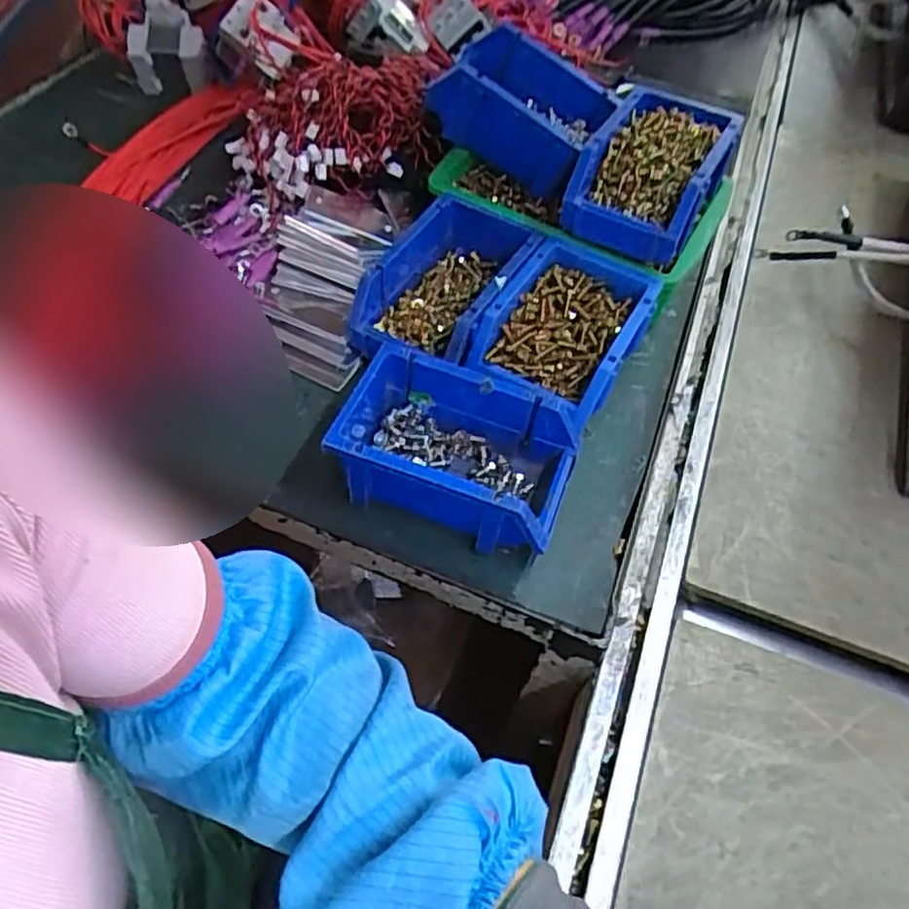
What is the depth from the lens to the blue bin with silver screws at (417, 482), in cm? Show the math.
Edge pixels: (341, 410), (564, 494)
Physical size across the view ≈ 17.4 cm
Apparent size = √((564 - 341)² + (494 - 410)²) = 238 px
Focal length ≈ 690 px
Depth = focal length · physical size / apparent size = 690 · 17.4 / 238 = 50.4 cm
